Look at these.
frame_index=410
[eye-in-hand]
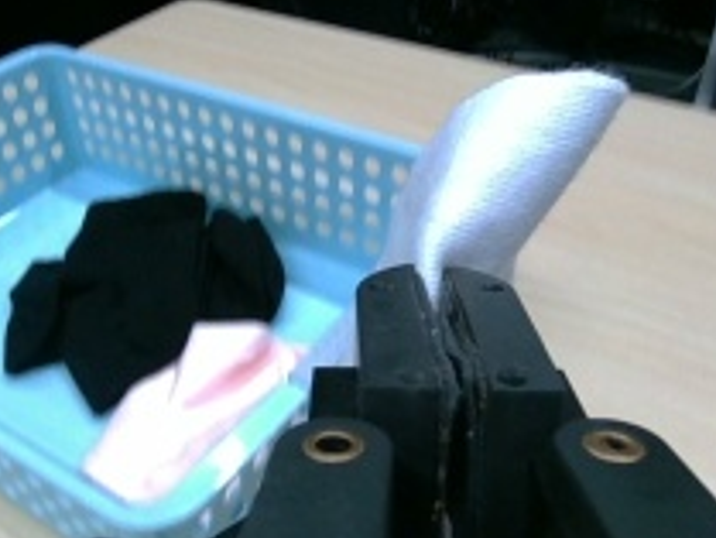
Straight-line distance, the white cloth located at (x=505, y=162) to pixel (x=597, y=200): 34.7 centimetres.
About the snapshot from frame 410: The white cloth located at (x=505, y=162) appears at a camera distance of 12.2 centimetres.
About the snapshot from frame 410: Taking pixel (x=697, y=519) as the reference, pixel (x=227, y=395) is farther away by 25.6 centimetres.
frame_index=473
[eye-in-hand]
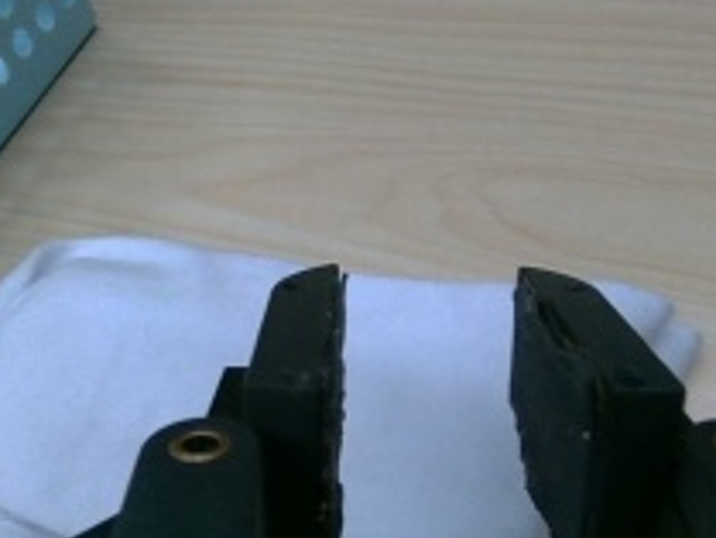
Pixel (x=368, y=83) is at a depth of 25.2 centimetres.
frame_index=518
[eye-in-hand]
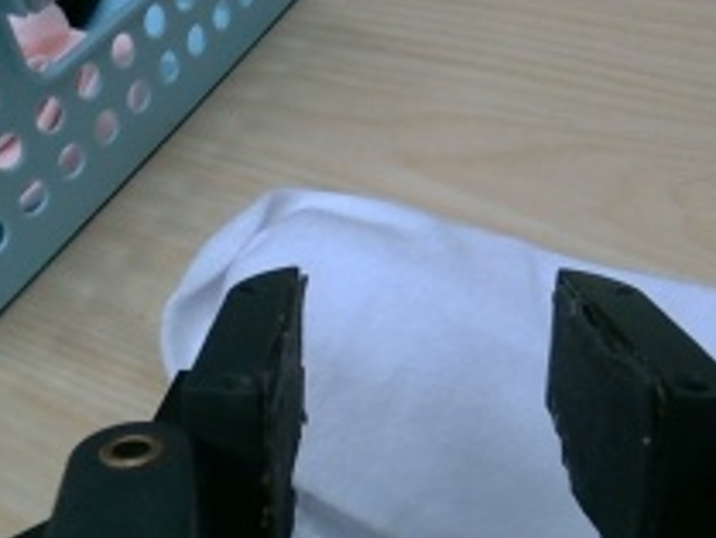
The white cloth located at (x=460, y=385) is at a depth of 15.4 centimetres.
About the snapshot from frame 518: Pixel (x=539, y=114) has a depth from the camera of 23.0 centimetres.
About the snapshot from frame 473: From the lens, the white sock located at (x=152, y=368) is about 17.7 centimetres away.
